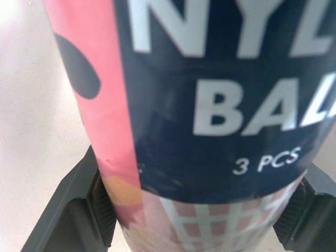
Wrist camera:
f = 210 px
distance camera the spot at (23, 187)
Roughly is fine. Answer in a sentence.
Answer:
The spot at (23, 187) sits about 11 cm away.
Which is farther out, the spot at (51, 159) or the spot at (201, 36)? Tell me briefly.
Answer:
Looks like the spot at (51, 159).
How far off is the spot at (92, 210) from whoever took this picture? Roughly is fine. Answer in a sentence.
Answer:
The depth is 6 cm.
